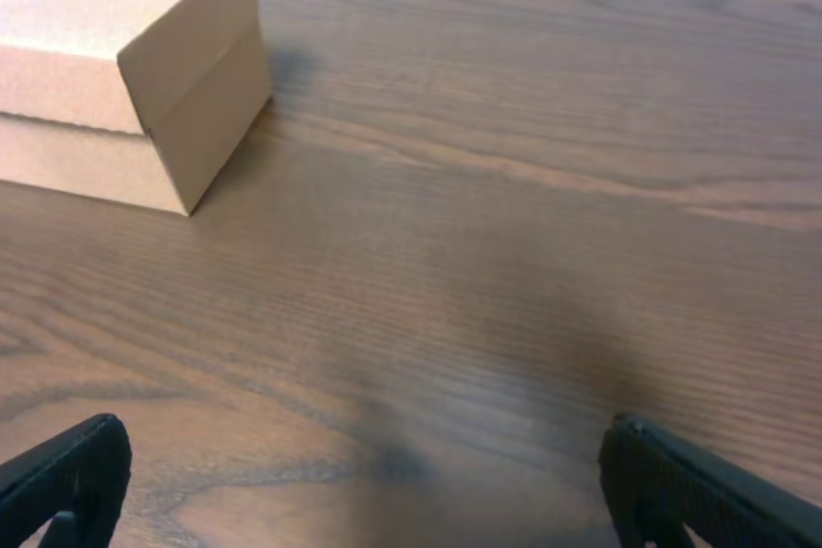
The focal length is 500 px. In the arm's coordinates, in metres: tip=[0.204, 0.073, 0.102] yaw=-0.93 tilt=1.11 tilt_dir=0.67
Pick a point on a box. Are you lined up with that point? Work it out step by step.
Box: at (90, 98)
Going straight down, the gripper lands: below the image
Gap right in the image ≈ -0.130 m
Gap up in the image ≈ 0.175 m
Image right, in the arm's axes = (cos(yaw), sin(yaw)) = (cos(-0.93), sin(-0.93)) = (0.598, -0.802)
Image up, in the arm's axes = (-sin(yaw), cos(yaw)) = (0.802, 0.598)
Move = gap right × image right + gap up × image up = -0.130 × (0.598, -0.802) + 0.175 × (0.802, 0.598) = (0.063, 0.209) m
Goal = tip + move = (0.204, 0.073) + (0.063, 0.209) = (0.267, 0.282) m
Length of the move = √(0.063² + 0.209²) = 0.218 m
Lined up (within 0.02 m)? 0.218 ≥ 0.02, so no
